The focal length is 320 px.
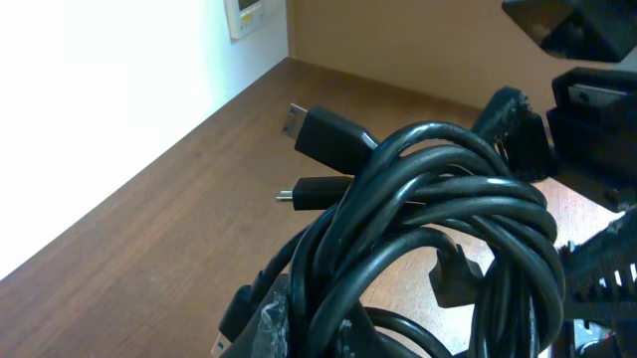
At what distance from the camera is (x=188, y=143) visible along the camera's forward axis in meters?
0.69

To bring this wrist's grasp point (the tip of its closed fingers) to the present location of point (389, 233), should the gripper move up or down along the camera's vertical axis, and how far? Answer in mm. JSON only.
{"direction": "up", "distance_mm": 19}

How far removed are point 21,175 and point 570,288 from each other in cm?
61.2

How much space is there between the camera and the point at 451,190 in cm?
9.4

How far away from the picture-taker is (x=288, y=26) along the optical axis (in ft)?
3.02

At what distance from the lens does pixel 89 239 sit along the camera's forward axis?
523 mm

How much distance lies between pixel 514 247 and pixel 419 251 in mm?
445

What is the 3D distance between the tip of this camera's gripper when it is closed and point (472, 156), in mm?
63

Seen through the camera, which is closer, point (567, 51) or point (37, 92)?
point (567, 51)

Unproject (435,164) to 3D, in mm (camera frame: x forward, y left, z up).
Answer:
(93, -33, 4)

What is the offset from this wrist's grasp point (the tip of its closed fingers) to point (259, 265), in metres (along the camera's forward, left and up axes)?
(0.403, 0.092, -0.098)

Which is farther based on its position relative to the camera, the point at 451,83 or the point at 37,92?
the point at 451,83

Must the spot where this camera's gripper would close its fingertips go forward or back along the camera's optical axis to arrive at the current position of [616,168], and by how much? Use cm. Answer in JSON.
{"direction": "forward", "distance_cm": 6.8}

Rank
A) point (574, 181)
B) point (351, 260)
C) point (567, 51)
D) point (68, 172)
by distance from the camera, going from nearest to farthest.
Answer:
point (351, 260), point (567, 51), point (574, 181), point (68, 172)

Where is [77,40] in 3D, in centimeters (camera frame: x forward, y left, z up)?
(45.5, 34.5, 19.9)

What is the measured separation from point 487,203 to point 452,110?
774 millimetres

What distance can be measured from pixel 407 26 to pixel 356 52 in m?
0.15

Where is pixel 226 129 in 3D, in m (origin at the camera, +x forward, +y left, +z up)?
(0.728, 0.209, 0.112)

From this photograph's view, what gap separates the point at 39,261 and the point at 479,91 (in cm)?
93.8

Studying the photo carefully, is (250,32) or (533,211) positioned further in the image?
(250,32)

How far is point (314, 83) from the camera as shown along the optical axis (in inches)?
34.36

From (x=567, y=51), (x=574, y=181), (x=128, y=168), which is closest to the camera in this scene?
(x=567, y=51)

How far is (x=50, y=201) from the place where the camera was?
0.50m

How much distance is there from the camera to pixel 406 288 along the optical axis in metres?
0.48

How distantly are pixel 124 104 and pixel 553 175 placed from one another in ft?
2.01

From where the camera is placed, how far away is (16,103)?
1.369 feet

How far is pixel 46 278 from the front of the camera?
0.47m
